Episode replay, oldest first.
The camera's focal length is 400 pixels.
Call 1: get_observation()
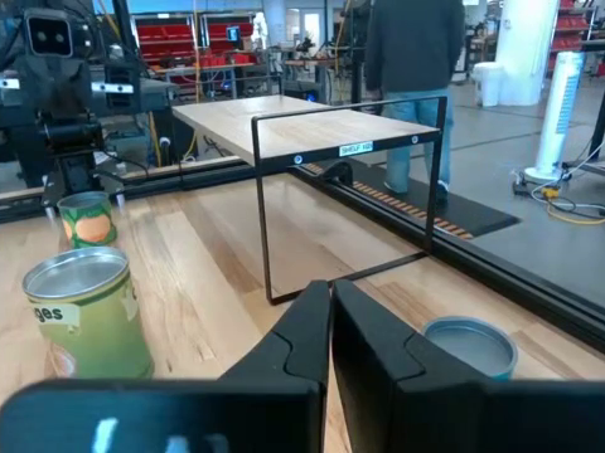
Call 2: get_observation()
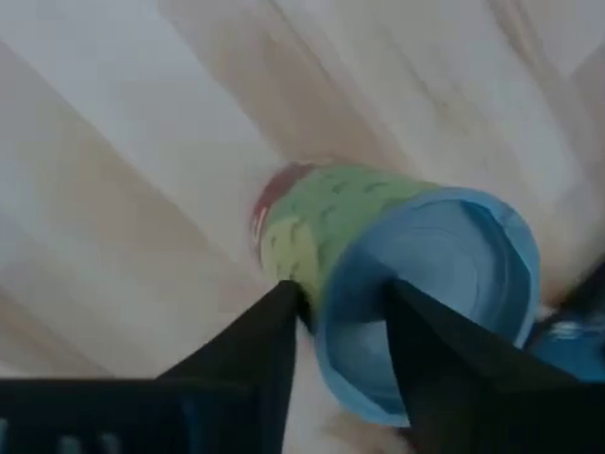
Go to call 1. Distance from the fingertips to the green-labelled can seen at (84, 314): 0.218 m.
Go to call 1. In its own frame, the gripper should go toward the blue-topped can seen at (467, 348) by 0.123 m to the right and 0.137 m down.
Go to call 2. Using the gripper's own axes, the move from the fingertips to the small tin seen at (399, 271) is 0.014 m to the right, 0.010 m up and 0.004 m back.
